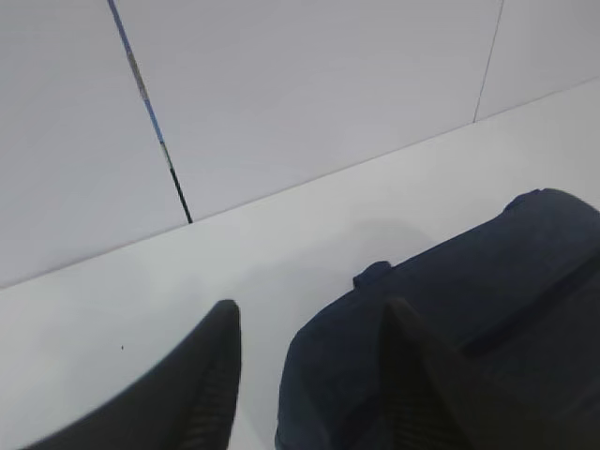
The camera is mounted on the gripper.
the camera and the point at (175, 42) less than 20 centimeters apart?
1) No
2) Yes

1) No

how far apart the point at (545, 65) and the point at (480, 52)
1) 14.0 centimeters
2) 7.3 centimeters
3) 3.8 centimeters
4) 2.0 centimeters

1) 14.0 centimeters

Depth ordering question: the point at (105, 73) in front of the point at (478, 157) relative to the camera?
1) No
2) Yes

2) Yes

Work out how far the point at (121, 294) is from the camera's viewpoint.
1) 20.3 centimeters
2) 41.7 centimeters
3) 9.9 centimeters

2) 41.7 centimeters

